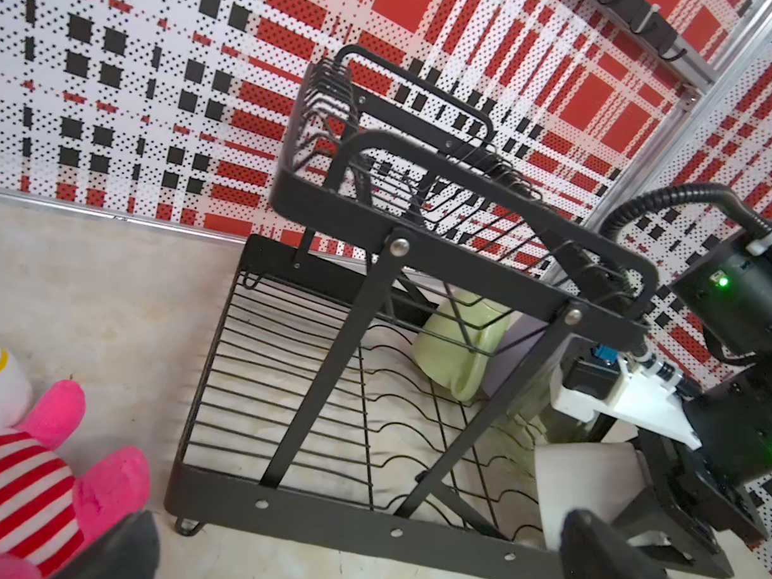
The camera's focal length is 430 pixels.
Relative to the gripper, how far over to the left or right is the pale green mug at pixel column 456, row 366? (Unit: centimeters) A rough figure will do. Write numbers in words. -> Right by eleven centimetres.
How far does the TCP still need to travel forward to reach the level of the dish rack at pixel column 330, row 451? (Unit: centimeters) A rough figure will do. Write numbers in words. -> Twenty-two centimetres.
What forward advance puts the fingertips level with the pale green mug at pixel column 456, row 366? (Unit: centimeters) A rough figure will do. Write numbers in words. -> Thirty-two centimetres.
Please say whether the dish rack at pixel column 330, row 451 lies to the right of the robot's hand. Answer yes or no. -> No.
